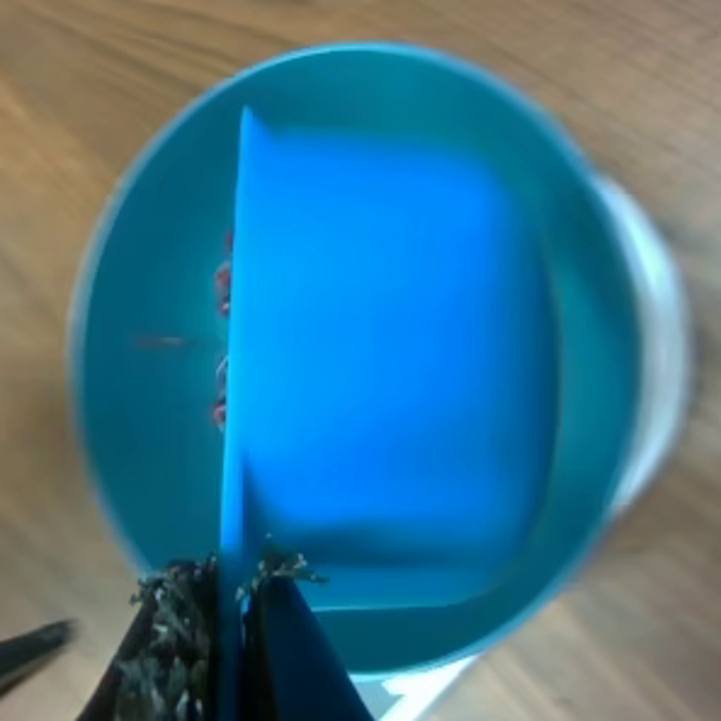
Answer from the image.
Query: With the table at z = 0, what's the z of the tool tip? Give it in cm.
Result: The drop is 20.8 centimeters.
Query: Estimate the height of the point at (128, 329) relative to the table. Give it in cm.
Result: It's 8.4 centimeters up.
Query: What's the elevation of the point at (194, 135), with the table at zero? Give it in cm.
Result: It's 9.7 centimeters up.
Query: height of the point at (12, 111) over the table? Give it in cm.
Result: Its height is 0.0 centimeters.
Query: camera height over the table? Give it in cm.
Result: The camera is at 29.1 centimeters.
